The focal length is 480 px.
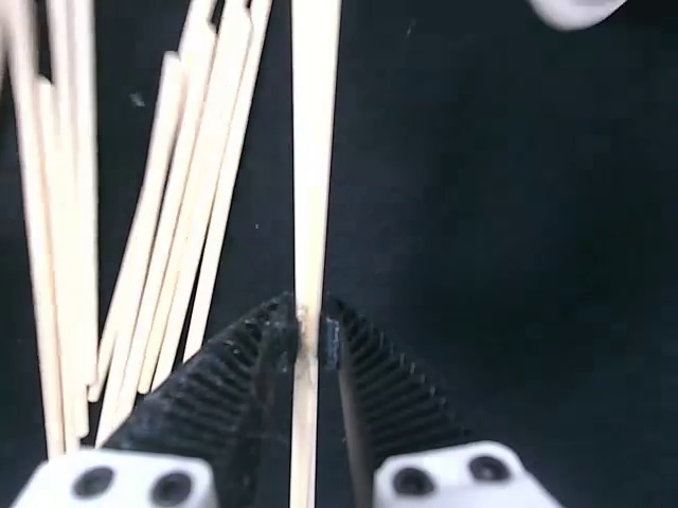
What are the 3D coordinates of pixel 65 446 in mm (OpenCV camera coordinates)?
(-108, 81, 195)

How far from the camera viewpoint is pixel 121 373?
0.189m

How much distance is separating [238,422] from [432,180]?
0.121 m

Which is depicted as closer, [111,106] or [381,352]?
[381,352]

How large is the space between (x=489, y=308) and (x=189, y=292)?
0.387 ft

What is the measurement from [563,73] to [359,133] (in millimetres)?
76

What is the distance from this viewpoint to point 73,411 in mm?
191

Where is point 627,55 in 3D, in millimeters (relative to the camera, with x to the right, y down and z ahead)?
(106, -69, 173)

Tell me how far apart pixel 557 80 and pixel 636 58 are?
0.097 feet

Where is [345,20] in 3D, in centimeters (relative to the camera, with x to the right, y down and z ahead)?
(0.4, -7.8, 16.6)

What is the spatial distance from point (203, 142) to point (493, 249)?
0.379ft

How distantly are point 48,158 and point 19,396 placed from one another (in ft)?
0.317

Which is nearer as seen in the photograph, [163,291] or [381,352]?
[381,352]

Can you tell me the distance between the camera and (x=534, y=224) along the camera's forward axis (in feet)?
0.608

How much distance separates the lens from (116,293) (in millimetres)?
183

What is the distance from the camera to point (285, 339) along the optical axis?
12.0 cm

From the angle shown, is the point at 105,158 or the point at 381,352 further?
the point at 105,158

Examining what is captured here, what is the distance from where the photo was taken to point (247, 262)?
0.602ft

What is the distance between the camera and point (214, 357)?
0.105 meters

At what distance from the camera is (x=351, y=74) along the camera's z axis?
170 mm

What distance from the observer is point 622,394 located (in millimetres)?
203
